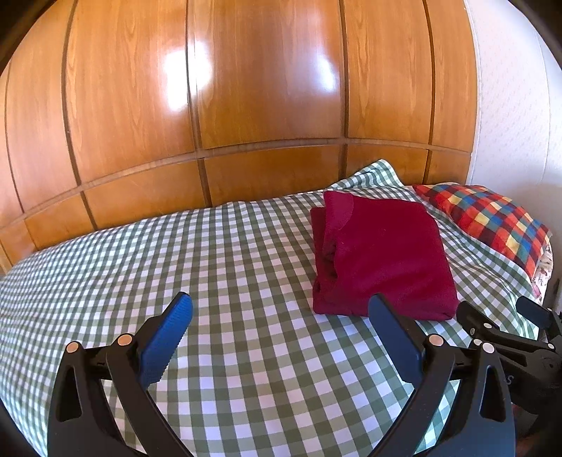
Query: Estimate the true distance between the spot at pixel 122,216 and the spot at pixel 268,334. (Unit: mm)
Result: 543 millimetres
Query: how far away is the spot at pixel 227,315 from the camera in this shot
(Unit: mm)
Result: 271 millimetres
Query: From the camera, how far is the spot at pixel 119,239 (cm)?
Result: 44.1 centimetres
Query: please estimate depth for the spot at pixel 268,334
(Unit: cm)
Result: 24.6 centimetres
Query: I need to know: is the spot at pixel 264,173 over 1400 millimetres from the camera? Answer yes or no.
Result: no
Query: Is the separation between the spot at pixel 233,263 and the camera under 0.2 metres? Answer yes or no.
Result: no
